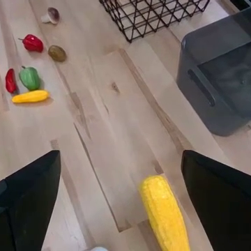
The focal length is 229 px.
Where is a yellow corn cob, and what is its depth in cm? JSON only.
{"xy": [164, 213], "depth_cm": 26.1}
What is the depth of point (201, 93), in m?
0.30
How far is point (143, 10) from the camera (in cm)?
43.4
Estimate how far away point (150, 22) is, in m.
0.42
